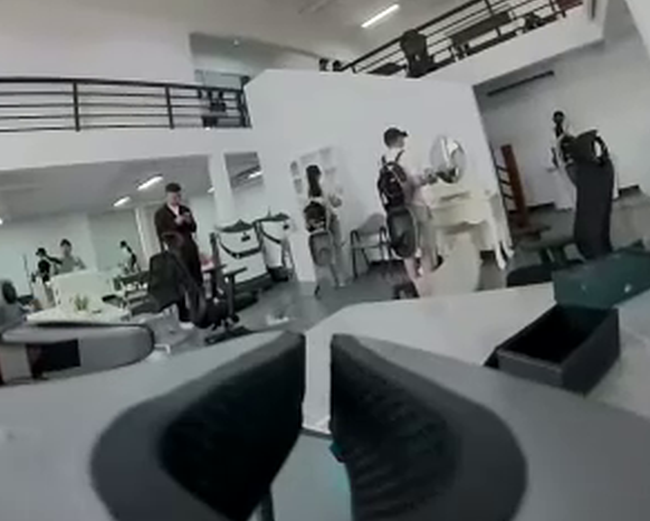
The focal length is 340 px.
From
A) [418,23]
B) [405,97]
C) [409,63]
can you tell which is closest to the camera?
[405,97]

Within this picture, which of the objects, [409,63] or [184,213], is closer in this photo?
[184,213]

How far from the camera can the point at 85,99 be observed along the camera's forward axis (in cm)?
391.5

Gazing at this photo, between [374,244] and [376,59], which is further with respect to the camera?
[376,59]

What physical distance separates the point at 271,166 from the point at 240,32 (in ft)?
10.154

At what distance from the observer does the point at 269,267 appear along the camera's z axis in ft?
17.504

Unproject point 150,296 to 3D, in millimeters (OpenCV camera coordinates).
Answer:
(-1730, 418, 3233)

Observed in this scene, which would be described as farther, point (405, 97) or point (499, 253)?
point (405, 97)

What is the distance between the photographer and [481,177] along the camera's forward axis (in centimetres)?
366.7

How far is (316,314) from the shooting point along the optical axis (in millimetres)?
3661

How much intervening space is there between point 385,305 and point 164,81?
5.553m

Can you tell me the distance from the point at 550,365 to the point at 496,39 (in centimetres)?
583.0

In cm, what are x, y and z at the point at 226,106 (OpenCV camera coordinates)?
(-192.8, -291.3, 585.3)

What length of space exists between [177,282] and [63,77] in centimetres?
369.6

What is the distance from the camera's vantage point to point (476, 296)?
3.458 feet

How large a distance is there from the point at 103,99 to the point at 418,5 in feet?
25.008

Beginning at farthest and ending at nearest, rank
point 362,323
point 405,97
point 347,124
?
point 347,124
point 405,97
point 362,323

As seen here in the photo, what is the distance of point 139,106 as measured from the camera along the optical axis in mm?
4482

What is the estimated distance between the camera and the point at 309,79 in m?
4.636

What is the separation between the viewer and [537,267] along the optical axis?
1.891m

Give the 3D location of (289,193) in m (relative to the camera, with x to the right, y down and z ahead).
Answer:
(-0.588, -1.081, 5.419)

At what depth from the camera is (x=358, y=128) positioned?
4.411 meters

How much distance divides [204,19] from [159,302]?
5371 mm
